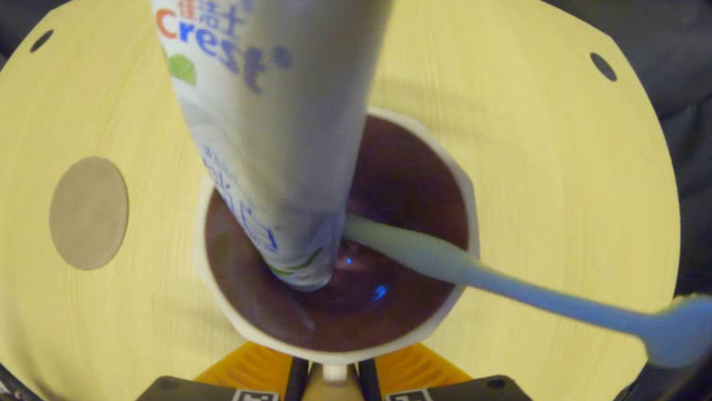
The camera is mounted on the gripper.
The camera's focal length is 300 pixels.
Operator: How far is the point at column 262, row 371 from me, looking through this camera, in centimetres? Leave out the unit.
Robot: 8.4
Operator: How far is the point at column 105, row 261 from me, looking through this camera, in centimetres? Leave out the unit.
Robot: 14.7
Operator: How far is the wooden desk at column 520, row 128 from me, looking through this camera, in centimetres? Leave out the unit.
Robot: 20.7
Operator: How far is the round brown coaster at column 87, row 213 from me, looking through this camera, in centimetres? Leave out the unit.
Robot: 15.0
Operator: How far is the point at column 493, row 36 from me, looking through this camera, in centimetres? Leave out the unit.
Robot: 22.6
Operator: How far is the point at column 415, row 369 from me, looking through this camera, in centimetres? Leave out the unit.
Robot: 8.6
